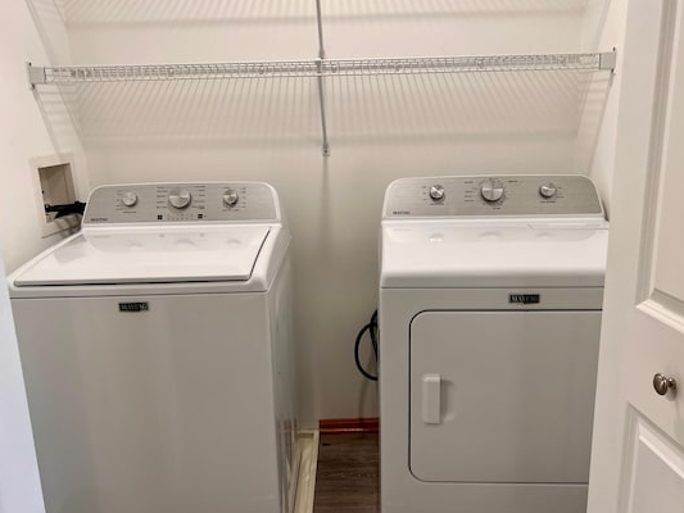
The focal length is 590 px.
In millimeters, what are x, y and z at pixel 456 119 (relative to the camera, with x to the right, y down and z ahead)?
(438, -524, 2286)

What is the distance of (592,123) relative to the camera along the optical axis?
2123mm

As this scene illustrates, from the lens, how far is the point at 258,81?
7.44 feet

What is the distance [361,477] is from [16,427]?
154 cm

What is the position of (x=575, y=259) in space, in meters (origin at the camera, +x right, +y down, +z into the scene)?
(0.62, 0.01, 1.57)

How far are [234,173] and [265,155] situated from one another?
0.14 m

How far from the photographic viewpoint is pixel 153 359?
62.0 inches

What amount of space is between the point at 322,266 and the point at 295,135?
0.53 meters

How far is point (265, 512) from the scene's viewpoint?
5.58 feet

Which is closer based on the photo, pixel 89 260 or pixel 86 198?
pixel 89 260

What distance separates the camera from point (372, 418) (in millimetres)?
2583

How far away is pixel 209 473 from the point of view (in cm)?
166

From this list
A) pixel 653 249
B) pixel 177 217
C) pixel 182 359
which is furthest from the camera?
pixel 177 217

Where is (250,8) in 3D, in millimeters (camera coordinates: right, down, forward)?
(-337, -919, 2214)

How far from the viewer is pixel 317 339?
2505 mm

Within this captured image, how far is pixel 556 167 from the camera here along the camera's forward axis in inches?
91.2

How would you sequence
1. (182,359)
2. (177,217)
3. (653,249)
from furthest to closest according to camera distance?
(177,217) > (182,359) > (653,249)

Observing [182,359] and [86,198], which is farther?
[86,198]

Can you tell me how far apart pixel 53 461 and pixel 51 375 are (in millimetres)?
256

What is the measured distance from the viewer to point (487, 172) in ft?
7.66

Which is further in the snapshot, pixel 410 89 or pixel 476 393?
pixel 410 89

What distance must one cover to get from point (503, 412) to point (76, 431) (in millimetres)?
1175

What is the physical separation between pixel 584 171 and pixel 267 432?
4.85 feet
